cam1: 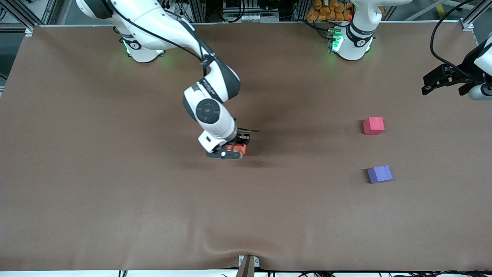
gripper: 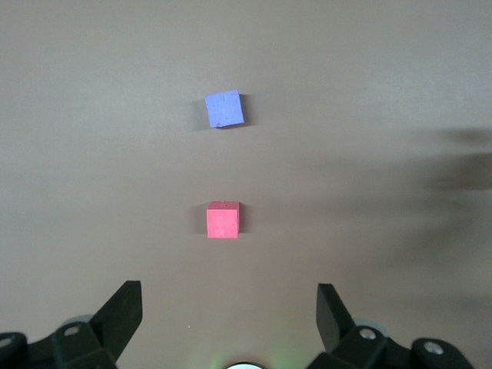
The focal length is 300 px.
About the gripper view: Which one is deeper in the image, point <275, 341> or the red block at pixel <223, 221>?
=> point <275, 341>
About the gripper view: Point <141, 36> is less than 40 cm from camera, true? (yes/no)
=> no
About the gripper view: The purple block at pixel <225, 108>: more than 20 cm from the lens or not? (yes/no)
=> yes
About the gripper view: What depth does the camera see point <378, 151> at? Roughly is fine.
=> 61 cm
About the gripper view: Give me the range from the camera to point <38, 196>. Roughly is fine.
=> 64 cm
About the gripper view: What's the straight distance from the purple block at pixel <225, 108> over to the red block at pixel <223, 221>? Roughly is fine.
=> 21 cm
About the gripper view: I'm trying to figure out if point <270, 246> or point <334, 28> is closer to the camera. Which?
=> point <334, 28>
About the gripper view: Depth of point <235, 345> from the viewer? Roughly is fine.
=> 70 cm
